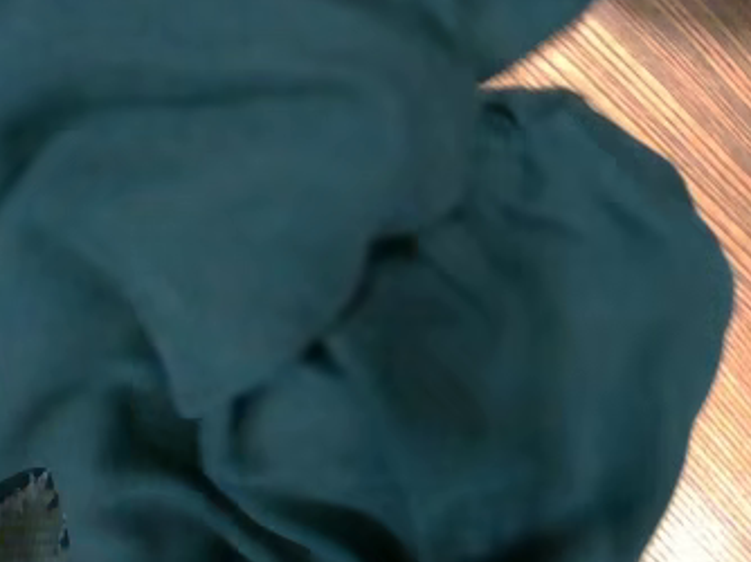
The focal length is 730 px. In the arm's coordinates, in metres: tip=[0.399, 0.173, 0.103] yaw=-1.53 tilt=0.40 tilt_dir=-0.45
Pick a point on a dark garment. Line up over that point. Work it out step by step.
Dark garment: pixel (145, 237)
Spot straight below the gripper: (347, 352)
Offset right in the image ≈ -0.043 m
Offset up in the image ≈ 0.030 m
Image right, in the arm's axes = (cos(yaw), sin(yaw)) = (cos(-1.53), sin(-1.53)) = (0.041, -0.999)
Image up, in the arm's axes = (-sin(yaw), cos(yaw)) = (0.999, 0.041)
Move = offset right × image right + offset up × image up = -0.043 × (0.041, -0.999) + 0.030 × (0.999, 0.041) = (0.028, 0.044) m
Target = tip + move = (0.399, 0.173) + (0.028, 0.044) = (0.427, 0.217) m
Distance to move = √(0.028² + 0.044²) = 0.052 m
Already lined up (within 0.02 m)? 0.052 ≥ 0.02, so no
